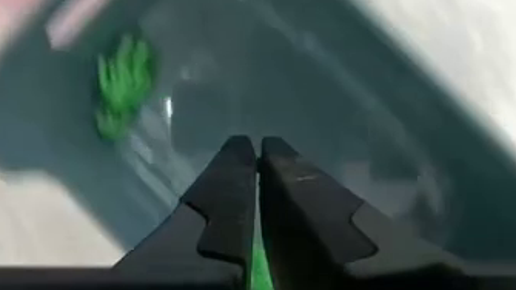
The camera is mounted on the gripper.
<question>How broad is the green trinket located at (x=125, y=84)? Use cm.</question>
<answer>2.0 centimetres</answer>
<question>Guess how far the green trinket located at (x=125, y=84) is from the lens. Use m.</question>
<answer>0.183 metres</answer>
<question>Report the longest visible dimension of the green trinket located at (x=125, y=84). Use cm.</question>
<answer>3.9 centimetres</answer>
